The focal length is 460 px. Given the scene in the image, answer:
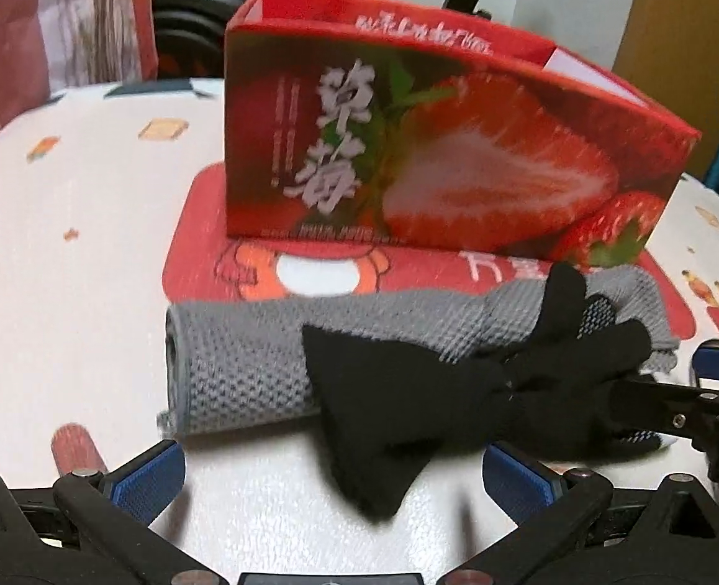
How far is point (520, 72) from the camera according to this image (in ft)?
0.70

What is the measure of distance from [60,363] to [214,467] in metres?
0.09

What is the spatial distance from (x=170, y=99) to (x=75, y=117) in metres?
0.10

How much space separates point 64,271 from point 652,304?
0.36 meters

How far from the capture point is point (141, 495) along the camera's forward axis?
0.332 feet

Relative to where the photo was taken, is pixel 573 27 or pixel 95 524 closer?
pixel 95 524

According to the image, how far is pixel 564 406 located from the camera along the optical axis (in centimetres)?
18.0

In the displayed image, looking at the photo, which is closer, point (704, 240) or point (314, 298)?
point (314, 298)

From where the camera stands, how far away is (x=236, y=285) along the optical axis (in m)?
0.24

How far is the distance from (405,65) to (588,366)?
16.7cm

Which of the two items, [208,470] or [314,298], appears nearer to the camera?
[208,470]

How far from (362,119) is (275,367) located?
0.448 feet

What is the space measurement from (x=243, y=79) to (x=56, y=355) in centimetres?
16.1

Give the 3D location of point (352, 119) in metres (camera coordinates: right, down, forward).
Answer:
(-0.003, -0.089, 0.227)

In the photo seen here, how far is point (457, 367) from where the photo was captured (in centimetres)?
17.6

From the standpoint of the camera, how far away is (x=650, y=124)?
0.770 ft

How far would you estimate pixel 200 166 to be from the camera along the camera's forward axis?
13.03 inches

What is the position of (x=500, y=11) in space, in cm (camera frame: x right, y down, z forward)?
(41.3, -81.8, 112.0)

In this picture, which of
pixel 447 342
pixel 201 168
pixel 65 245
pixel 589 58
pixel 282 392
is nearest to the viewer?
pixel 282 392

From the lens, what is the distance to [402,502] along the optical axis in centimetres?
16.4

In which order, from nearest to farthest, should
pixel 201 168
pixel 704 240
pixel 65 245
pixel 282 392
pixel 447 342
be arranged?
pixel 282 392
pixel 447 342
pixel 65 245
pixel 201 168
pixel 704 240

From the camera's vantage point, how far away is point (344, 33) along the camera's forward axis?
0.645 feet

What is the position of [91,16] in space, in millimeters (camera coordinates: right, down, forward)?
(-373, -409, 497)
